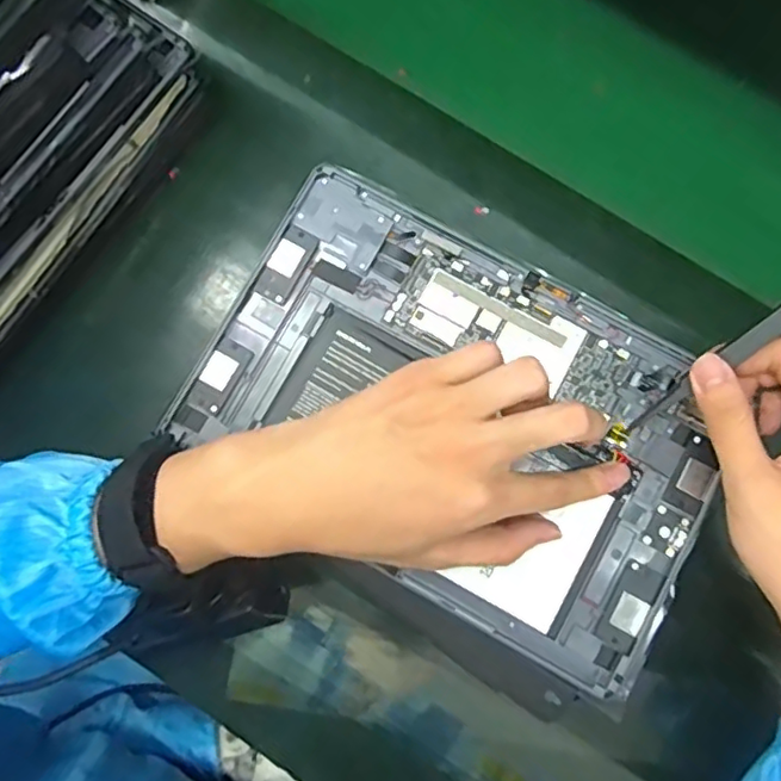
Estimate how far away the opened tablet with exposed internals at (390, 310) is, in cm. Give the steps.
Edge pixels: (232, 310), (678, 577)
Physical size ≈ 26.0 cm
Apparent size = sqrt((678 - 232)^2 + (577 - 310)^2) = 520 px
Focal length ≈ 670 px
Distance from the camera = focal length * physical size / apparent size = 670 * 26.0 / 520 = 33.5 cm
